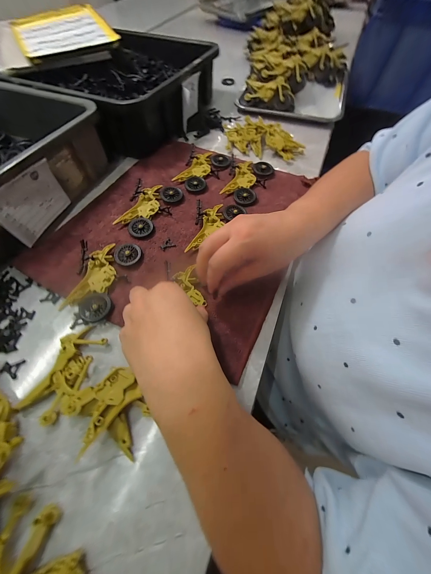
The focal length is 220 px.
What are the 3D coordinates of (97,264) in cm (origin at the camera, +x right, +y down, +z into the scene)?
(-16.0, -3.1, 29.3)

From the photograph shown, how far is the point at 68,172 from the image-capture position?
1.134 ft

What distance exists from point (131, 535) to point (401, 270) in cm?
30.4

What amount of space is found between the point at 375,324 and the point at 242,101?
0.60 metres

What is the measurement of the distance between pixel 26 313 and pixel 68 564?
243 millimetres

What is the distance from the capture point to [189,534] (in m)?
0.17

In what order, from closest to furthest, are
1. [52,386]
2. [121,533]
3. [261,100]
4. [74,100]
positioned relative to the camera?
1. [121,533]
2. [52,386]
3. [74,100]
4. [261,100]

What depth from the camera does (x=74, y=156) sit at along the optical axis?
34.4 cm

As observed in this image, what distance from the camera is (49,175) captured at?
1.040ft

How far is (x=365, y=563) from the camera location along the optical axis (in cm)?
12.9

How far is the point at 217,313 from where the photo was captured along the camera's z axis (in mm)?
263

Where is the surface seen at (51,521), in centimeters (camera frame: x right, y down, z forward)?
(-13.3, 19.0, 17.4)

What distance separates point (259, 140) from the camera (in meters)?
0.45

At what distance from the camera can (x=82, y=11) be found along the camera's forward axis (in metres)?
0.56

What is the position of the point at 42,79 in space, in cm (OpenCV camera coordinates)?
(-37.7, -45.2, 46.7)

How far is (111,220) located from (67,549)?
0.36m

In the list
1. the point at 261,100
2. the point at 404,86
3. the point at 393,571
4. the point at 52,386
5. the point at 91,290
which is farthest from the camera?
the point at 404,86

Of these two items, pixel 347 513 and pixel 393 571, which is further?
pixel 347 513

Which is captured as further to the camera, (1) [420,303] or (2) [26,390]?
(2) [26,390]

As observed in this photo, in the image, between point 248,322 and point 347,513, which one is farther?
point 248,322

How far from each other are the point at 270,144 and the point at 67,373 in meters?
0.51

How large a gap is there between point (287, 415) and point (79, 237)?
17.15 inches

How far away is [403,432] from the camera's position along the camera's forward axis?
141 mm
